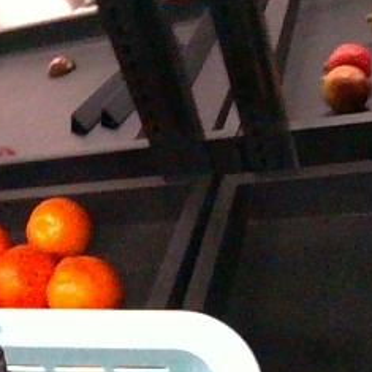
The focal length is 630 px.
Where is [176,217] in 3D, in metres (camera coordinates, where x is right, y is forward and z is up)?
(-0.014, 0.949, -0.048)

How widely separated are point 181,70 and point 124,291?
315mm

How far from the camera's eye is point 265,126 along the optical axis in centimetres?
85.7

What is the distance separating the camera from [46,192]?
3.307ft

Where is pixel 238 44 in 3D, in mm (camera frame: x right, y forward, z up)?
(66, 800, 176)

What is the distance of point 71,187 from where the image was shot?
100.5 cm

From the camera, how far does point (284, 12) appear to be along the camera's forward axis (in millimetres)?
1382

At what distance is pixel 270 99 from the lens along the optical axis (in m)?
0.833

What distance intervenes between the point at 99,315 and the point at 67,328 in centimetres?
1.5

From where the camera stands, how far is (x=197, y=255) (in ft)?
2.703

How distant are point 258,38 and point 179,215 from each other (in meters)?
0.292

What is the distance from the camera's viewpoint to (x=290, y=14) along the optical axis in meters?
1.398

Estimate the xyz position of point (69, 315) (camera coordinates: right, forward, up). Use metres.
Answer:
(-0.054, 0.289, -0.060)

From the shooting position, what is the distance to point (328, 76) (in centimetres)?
107.2

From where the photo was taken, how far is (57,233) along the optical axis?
0.917 m

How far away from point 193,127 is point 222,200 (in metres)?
0.122
